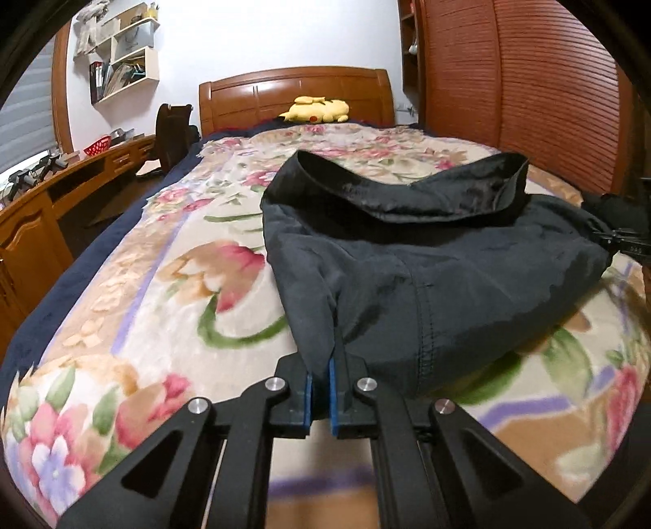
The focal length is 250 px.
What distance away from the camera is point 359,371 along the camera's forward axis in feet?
0.264

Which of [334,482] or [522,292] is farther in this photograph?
[522,292]

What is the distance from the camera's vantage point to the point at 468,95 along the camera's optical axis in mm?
974

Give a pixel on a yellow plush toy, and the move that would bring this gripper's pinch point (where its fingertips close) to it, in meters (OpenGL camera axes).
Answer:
(318, 110), offset (-0.038, 1.081, -1.273)

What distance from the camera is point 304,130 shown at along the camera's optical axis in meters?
1.371

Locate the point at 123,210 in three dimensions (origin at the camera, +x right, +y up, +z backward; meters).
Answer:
(-0.919, 0.276, -0.845)

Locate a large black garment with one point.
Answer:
(427, 260)

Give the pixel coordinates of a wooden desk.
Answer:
(49, 203)

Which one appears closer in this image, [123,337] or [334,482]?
[334,482]

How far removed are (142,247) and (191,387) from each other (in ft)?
1.114

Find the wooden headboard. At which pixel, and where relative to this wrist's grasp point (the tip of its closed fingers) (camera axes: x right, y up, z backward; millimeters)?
(293, 93), offset (-223, 1321, -1348)

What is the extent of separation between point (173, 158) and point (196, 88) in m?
0.907

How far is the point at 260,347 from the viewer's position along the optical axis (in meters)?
0.207

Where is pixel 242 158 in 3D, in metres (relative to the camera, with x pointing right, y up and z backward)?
(-0.332, 0.456, -0.910)

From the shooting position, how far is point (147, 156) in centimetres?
134.6

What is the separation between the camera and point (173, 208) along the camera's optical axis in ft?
1.713

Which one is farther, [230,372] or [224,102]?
[224,102]

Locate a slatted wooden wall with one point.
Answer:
(549, 102)

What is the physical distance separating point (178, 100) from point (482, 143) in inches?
82.86

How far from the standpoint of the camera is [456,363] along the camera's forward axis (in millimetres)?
118

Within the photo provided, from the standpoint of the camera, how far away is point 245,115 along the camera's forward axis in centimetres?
148.0

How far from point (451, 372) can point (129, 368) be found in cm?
26.7

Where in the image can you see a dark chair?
[172,134]
